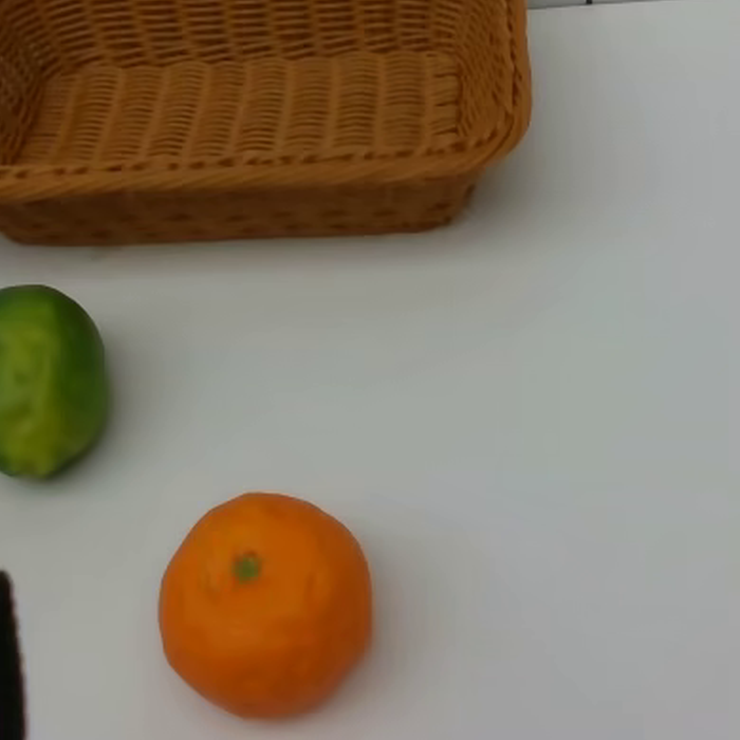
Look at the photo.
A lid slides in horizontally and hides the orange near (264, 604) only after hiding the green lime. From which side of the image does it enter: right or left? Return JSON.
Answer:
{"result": "left"}
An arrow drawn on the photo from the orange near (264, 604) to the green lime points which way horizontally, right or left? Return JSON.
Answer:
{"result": "left"}
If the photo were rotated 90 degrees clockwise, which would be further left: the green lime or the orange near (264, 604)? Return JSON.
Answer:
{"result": "the orange"}
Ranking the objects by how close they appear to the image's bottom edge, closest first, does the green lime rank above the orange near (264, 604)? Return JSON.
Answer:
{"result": "no"}
